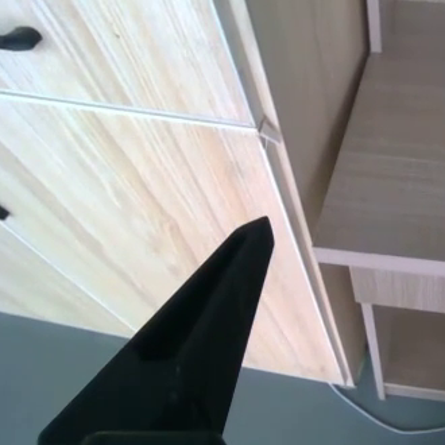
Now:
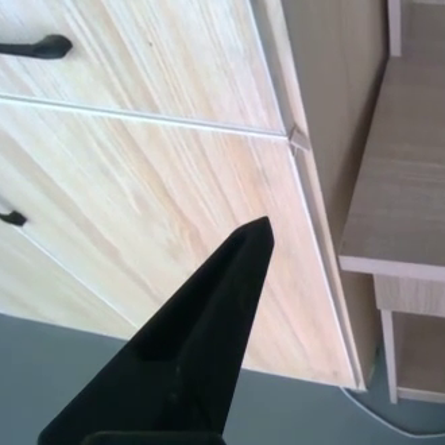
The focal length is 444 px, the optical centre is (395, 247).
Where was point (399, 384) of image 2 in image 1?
[386, 380]
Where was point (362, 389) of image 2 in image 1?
[350, 385]
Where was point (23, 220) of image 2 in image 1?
[6, 214]
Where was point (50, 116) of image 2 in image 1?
[25, 109]
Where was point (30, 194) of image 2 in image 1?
[11, 188]
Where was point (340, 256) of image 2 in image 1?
[315, 248]
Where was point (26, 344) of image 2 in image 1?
[18, 341]
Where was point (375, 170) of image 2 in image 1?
[351, 164]
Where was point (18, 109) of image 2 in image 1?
out of view
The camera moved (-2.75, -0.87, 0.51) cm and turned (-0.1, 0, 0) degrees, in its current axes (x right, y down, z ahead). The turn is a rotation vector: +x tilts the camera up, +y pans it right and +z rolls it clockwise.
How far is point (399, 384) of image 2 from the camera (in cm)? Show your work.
Match in image 1: (386, 380)
Lens distortion: small
Corrected for the turn = (386, 380) rotated by (0.1, 0, 0) degrees = (386, 379)
Disparity in x = 386 − 399 = -13 px
Pixels from centre = 386 − 395 = -9 px
Depth = (focal length × move right − pixels from centre × move ahead) ÷ disparity = (444 × (-2.75) − (-9) × 0.51) ÷ (-13) = (-1221 − (-4.59)) ÷ (-13) = -1216.41 ÷ (-13) = 93.6 cm
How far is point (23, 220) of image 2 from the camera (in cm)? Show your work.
Match in image 1: (6, 214)
Lens distortion: small
Corrected for the turn = (6, 214) rotated by (0.1, 0, 0) degrees = (6, 213)
Disparity in x = 6 − 23 = -17 px
Pixels from centre = 6 − 395 = -389 px
Depth = (focal length × move right − pixels from centre × move ahead) ÷ disparity = (444 × (-2.75) − (-389) × 0.51) ÷ (-17) = (-1221 − (-198.39)) ÷ (-17) = -1022.61 ÷ (-17) = 60.2 cm
